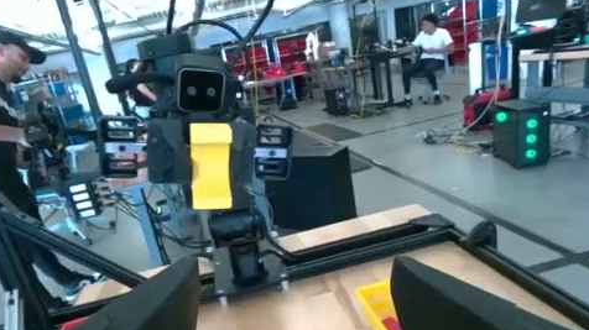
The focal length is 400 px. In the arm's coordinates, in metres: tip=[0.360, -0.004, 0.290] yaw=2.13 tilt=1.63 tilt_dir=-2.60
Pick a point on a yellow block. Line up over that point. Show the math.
Yellow block: pixel (209, 135)
Spot straight below the gripper: below the picture
Error right in the picture ≈ -0.051 m
Error up in the picture ≈ 0.224 m
Picture right, in the arm's axes = (cos(yaw), sin(yaw)) = (cos(2.13), sin(2.13)) = (-0.531, 0.848)
Picture up, in the arm's axes = (-sin(yaw), cos(yaw)) = (-0.848, -0.531)
Move = error right × picture right + error up × picture up = -0.051 × (-0.531, 0.848) + 0.224 × (-0.848, -0.531) = (-0.163, -0.162) m
Target = tip + move = (0.360, -0.004) + (-0.163, -0.162) = (0.197, -0.166) m
Length of the move = √((-0.163)² + (-0.162)²) = 0.230 m
Lined up before moving (within 0.02 m)? 0.230 ≥ 0.02, so no
